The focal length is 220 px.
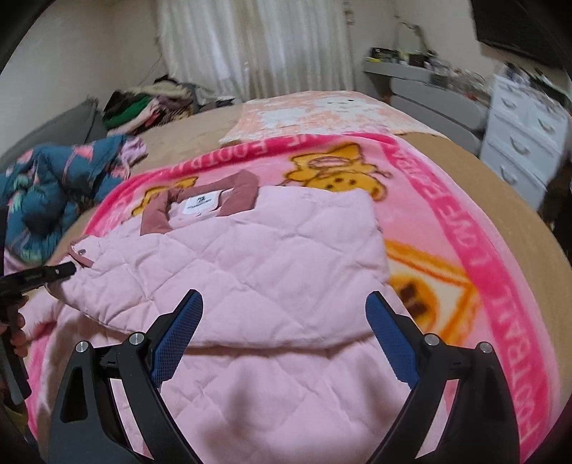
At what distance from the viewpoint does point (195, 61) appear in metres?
1.777

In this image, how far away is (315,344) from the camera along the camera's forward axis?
0.546 ft

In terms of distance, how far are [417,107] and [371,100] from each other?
76.7 centimetres

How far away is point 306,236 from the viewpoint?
0.237 metres

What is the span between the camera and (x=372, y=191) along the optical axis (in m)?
0.362

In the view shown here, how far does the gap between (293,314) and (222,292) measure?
7.1 cm

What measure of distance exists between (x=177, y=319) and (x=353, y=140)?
0.514m

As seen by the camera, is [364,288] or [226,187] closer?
[364,288]

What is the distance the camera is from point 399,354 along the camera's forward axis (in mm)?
70

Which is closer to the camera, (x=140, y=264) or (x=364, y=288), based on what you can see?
(x=364, y=288)

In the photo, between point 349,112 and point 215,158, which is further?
point 349,112

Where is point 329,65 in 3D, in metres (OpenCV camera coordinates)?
(0.520, -1.975, 1.952)

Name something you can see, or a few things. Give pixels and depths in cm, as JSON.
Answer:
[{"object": "jacket", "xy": [232, 264], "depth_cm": 22.4}]

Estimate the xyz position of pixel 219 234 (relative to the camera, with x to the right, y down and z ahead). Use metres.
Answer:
(-0.078, 0.000, 0.255)

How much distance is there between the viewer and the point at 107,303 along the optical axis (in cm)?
18.0

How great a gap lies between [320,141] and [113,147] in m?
0.845

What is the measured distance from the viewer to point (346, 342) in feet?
0.562

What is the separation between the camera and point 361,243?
21.9 centimetres
